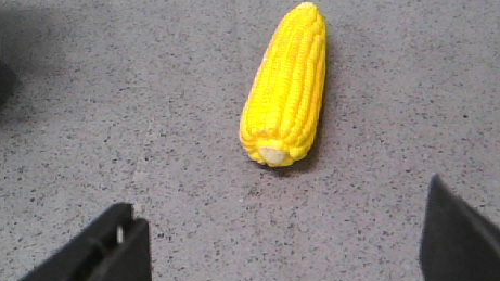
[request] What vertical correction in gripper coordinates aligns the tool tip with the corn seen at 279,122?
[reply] Down 6.7 cm
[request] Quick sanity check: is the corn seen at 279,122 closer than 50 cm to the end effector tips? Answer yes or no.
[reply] Yes
